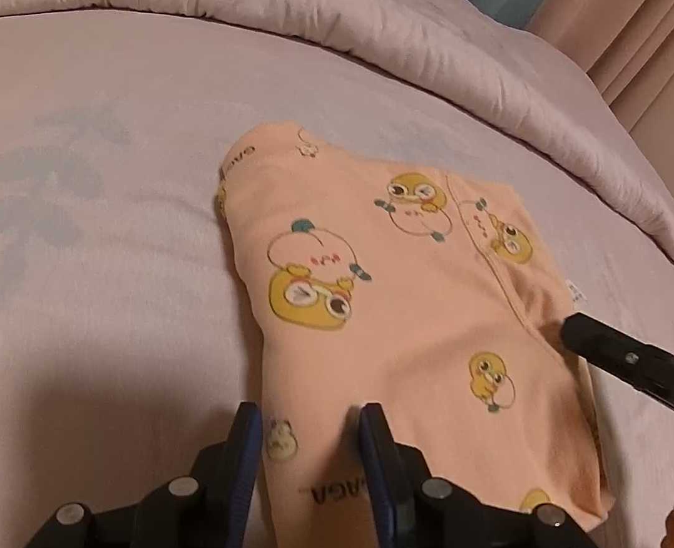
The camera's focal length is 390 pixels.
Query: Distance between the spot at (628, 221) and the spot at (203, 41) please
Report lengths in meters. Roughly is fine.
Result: 0.71
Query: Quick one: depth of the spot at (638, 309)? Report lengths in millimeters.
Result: 382
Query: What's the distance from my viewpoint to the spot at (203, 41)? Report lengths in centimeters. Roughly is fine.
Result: 31
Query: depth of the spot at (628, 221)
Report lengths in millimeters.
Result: 566
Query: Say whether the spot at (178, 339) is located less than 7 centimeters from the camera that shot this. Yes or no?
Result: No
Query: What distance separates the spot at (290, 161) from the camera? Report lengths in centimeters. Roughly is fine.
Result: 18
